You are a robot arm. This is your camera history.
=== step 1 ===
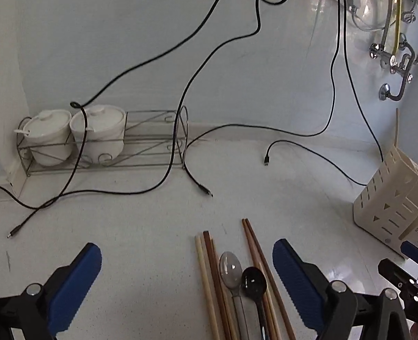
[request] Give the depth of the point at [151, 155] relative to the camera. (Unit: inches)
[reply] 15.6 inches.
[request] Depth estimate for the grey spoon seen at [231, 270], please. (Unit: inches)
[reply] 9.5 inches.
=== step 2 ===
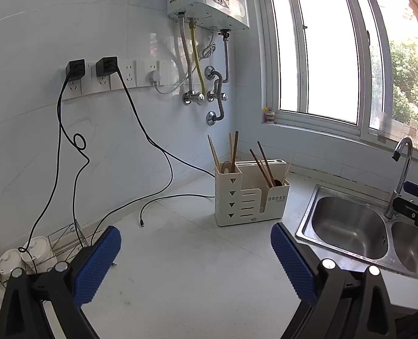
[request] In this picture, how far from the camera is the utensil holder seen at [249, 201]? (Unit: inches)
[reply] 19.5 inches.
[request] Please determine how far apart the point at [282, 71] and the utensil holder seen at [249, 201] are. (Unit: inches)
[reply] 28.9 inches.
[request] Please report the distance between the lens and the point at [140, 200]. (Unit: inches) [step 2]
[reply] 23.9 inches.
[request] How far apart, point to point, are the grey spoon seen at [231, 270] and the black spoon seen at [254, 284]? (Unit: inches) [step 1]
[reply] 1.4 inches.
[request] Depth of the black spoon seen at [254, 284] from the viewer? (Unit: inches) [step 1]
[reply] 9.1 inches.
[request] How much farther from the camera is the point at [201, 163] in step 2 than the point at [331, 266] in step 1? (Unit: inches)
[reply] 22.1 inches.
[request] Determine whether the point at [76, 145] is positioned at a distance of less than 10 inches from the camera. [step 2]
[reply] No.
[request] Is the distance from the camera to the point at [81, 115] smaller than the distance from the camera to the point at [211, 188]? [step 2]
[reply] Yes.
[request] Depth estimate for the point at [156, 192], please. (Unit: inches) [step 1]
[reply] 13.1 inches.
